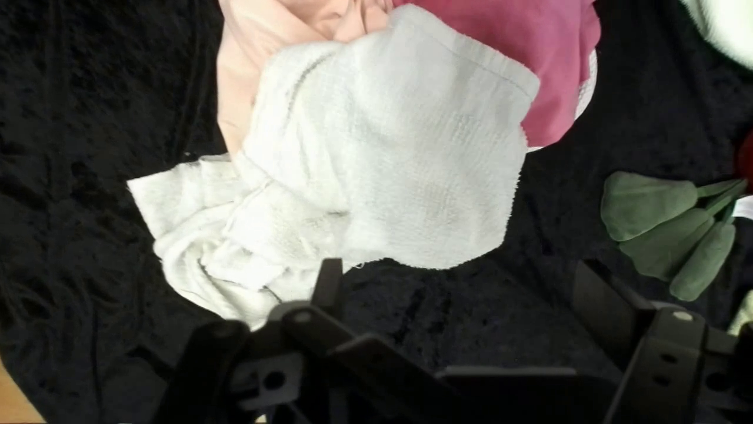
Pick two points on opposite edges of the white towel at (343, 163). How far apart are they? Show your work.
Actual size ≈ 17.6 cm
Opposite edges: (301, 45), (378, 259)
Apparent size = √((378 - 301)² + (259 - 45)²) = 227 px
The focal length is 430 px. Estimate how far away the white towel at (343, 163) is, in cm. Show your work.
Distance = focal length · actual size / apparent size = 430 · 17.6 / 227 = 33.3 cm
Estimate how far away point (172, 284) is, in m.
0.436
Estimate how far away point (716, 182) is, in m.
0.397
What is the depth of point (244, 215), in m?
0.400
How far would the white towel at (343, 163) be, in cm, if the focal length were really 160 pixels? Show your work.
Distance = focal length · actual size / apparent size = 160 · 17.6 / 227 = 12.4 cm
